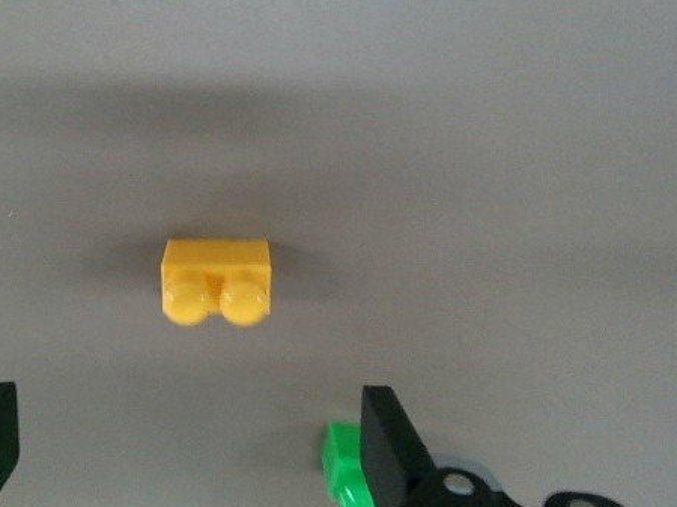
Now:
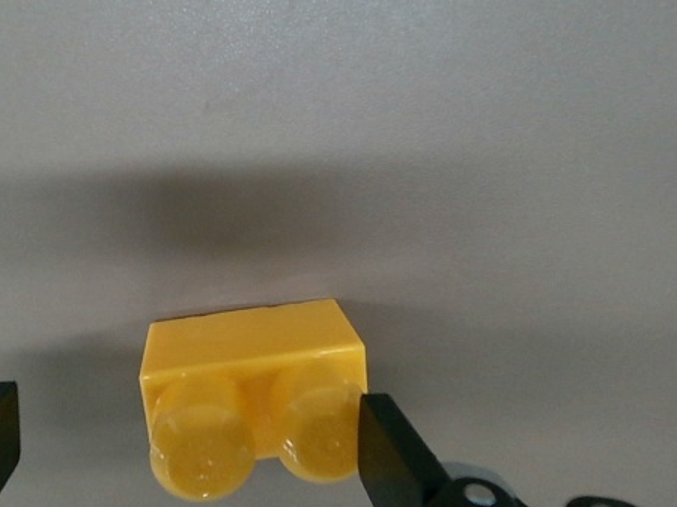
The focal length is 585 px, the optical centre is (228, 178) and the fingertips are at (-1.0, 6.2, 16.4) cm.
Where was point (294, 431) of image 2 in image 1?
[230, 300]
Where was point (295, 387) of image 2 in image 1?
[233, 281]
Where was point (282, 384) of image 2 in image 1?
[227, 279]
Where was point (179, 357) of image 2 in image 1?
[182, 259]
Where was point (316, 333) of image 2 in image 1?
[249, 257]
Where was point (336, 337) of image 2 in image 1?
[258, 260]
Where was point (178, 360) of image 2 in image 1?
[181, 260]
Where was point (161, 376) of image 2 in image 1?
[171, 267]
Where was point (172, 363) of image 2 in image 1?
[177, 261]
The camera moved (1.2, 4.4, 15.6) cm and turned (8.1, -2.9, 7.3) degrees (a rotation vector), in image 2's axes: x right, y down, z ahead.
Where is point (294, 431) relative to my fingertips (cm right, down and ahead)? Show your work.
Match in image 1: (230, 300)
Lens distortion: small
Without the rotation = (230, 300) rotated by (-8.1, 2.9, -7.3) degrees = (282, 386)
Parallax in y = 386 - 431 = -45 px
Pixels from centre = 386 - 178 = 208 px
Depth = (focal length × move down - pixels from centre × move ahead) / parallax = (585 × 4.4 - 208 × 15.6) / (-45) = (2574 - 3244.8) / (-45) = -670.8 / (-45) = 14.9 cm
Right of the camera = (x - centre x) × depth / focal length = (294 - 228) × 14.9 / 585 = 1.7 cm
Down from the camera = (y - centre y) × depth / focal length = (431 - 178) × 14.9 / 585 = 6.4 cm
From the fingertips = (right, down, depth) - fingertips = (1.7, 6.4, 14.9) - (-1.0, 6.2, 16.4) = (2.7, 0.2, -1.5) cm
Between the fingers? maybe
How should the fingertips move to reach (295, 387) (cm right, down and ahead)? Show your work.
Match in image 1: (233, 281)
Lens distortion: small, but there's too little parallax to triangulate reliably
Estimated depth ≈ 14.7 cm
Right of the camera = (x - centre x) × depth / focal length = (295 - 228) × 14.7 / 585 = 1.7 cm
Down from the camera = (y - centre y) × depth / focal length = (387 - 178) × 14.7 / 585 = 5.3 cm
From the fingertips = (right, down, depth) - fingertips = (1.7, 5.3, 14.7) - (-1.0, 6.2, 16.4) = (2.7, -0.9, -1.7) cm
Between the fingers? maybe
